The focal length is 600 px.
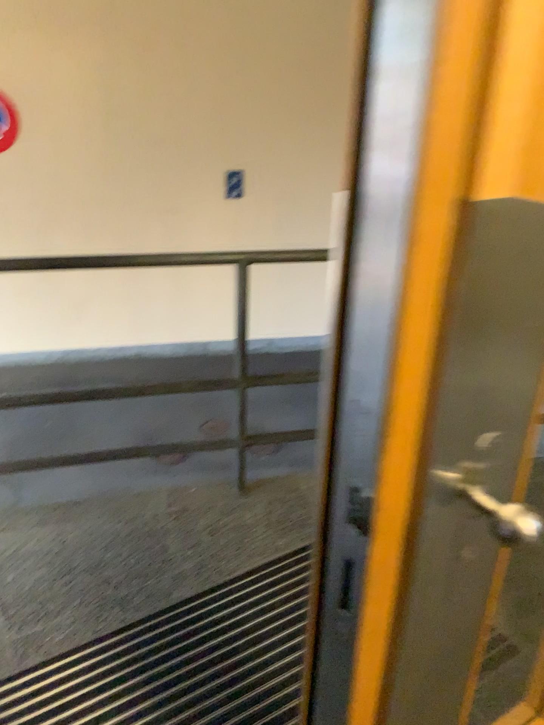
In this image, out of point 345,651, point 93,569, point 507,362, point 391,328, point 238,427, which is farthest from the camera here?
point 238,427

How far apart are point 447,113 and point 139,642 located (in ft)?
5.37

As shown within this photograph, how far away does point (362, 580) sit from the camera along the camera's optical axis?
63 centimetres

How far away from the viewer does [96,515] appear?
2.12 m

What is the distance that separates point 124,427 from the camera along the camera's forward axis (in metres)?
4.31

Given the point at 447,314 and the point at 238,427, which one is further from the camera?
the point at 238,427

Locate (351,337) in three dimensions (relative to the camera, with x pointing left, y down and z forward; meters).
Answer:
(-0.07, -0.02, 0.54)

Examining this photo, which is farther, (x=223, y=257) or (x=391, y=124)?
(x=223, y=257)

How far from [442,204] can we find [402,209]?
0.03 m

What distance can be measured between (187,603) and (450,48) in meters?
1.70

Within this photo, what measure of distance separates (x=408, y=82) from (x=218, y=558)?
5.82 feet

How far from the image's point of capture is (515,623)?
5.82ft

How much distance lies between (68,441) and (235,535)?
2499mm

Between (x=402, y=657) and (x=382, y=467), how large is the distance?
0.95ft

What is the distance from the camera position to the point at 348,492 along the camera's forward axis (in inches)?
23.3

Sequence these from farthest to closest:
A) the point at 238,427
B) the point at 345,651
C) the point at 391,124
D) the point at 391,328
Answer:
the point at 238,427
the point at 345,651
the point at 391,328
the point at 391,124

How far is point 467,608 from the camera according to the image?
2.52 ft

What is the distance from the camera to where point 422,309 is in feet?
1.68

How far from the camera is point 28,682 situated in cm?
154

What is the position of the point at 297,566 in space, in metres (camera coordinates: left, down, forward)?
(-0.08, 0.67, 1.90)

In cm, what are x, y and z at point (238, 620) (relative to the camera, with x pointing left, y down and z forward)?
(10, 77, 173)

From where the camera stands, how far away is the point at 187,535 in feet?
6.77

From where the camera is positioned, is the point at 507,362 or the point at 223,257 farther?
the point at 223,257
